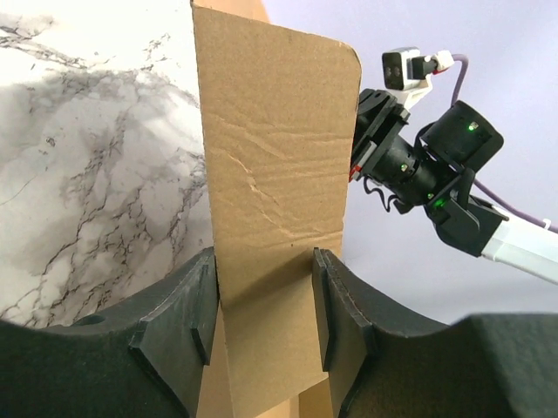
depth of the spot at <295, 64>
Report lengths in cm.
11.8cm
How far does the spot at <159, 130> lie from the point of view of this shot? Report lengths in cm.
38.0cm
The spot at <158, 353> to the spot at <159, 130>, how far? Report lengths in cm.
34.7cm
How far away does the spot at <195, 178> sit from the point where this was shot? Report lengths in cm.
40.8cm
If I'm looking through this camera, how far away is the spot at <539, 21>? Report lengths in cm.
53.3cm
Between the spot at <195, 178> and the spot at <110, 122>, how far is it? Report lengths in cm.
11.6cm
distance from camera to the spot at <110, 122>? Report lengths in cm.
31.8cm
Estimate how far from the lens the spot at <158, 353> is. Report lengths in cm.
7.5cm
